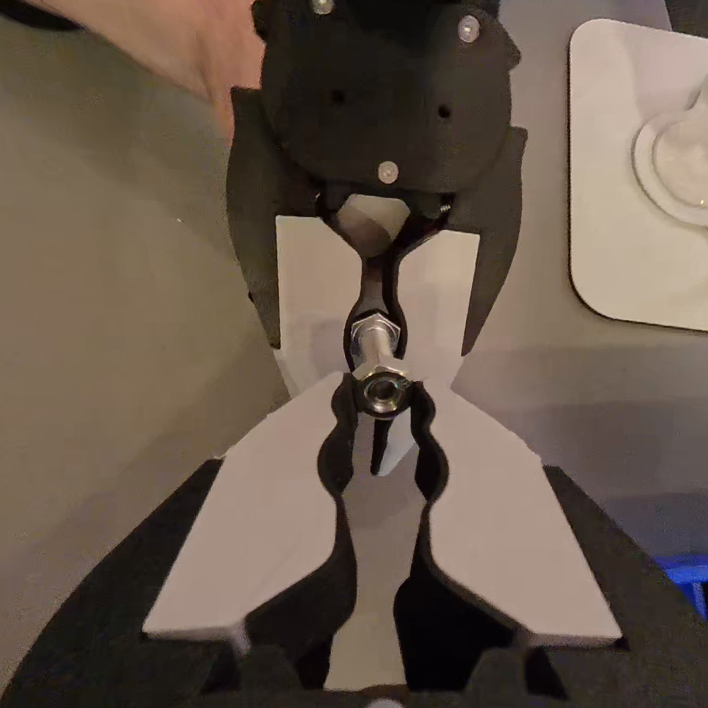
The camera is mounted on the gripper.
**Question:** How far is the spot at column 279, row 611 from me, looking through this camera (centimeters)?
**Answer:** Approximately 6.0 centimeters.

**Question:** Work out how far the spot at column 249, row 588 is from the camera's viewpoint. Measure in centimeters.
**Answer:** Roughly 6.4 centimeters.

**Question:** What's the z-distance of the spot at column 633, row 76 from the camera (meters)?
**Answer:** 0.332 meters.

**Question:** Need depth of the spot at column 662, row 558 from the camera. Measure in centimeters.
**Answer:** The spot at column 662, row 558 sits about 22.4 centimeters away.

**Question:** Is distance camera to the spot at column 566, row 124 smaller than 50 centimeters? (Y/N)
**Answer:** Y

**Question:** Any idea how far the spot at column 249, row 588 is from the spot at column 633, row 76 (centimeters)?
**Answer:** Approximately 40.8 centimeters.

